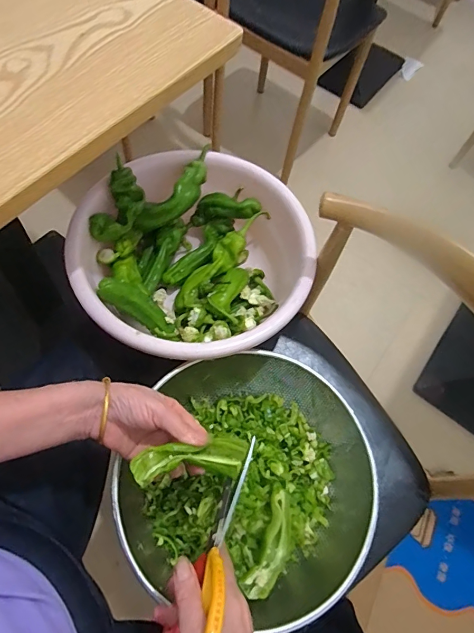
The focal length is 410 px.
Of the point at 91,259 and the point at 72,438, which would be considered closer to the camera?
the point at 72,438

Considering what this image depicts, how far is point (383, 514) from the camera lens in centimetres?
56.3

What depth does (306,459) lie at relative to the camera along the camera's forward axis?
0.545 metres

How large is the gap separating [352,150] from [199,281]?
4.153 ft

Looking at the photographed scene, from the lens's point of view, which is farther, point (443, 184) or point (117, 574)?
point (443, 184)

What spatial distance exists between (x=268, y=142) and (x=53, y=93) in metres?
1.376

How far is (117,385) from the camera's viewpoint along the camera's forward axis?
1.268ft

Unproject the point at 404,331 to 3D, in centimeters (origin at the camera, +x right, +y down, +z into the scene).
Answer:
(47.0, 4.1, 114.3)

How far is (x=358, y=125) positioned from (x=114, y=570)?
1.607 meters

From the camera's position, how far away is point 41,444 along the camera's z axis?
0.368 m

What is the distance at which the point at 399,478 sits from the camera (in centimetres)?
58.2

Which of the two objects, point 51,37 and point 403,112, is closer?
point 51,37

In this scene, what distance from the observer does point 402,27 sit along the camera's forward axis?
154.6 cm

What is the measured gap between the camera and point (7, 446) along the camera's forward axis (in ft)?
1.169

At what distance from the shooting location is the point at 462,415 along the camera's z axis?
992 millimetres

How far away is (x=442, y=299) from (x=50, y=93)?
3.474 ft

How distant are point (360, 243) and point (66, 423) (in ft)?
3.287

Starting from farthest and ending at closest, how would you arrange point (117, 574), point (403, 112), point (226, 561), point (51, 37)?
point (403, 112)
point (117, 574)
point (51, 37)
point (226, 561)

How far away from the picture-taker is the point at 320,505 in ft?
1.753

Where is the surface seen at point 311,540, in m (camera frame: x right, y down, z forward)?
(0.095, 0.285, 0.519)

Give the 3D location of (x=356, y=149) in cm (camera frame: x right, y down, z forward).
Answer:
(47.4, -66.3, 161.3)

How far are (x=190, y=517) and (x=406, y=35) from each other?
1.844m

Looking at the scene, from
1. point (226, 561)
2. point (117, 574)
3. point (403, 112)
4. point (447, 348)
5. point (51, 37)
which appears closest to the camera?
point (226, 561)
